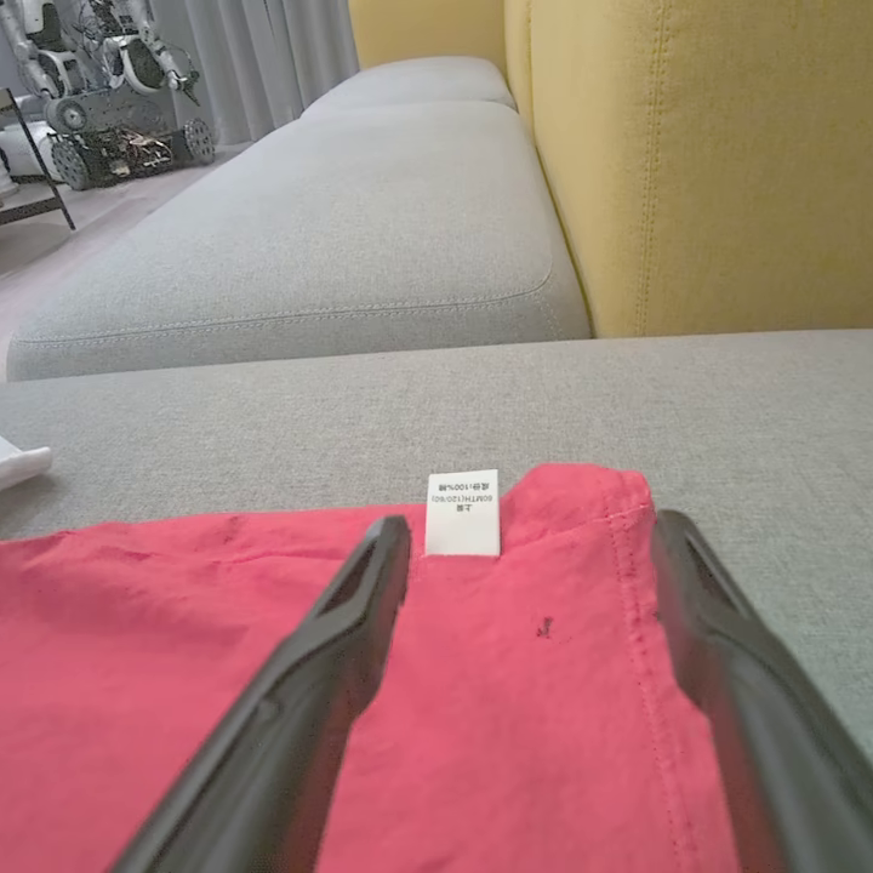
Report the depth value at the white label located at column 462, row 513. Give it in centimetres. 21
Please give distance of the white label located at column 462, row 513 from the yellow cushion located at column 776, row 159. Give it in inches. 14
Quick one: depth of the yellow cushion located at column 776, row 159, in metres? 0.41
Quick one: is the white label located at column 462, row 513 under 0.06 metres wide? Yes
